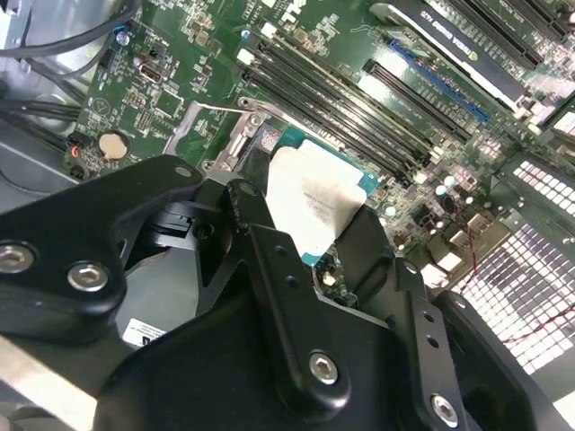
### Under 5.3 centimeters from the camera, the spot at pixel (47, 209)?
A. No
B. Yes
A.

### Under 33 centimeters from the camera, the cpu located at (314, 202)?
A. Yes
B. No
A.

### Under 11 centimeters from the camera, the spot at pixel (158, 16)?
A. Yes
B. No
B.

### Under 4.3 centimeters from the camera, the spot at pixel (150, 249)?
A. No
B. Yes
A.

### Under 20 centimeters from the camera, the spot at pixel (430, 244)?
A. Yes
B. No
B.

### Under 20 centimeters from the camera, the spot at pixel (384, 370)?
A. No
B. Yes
B.

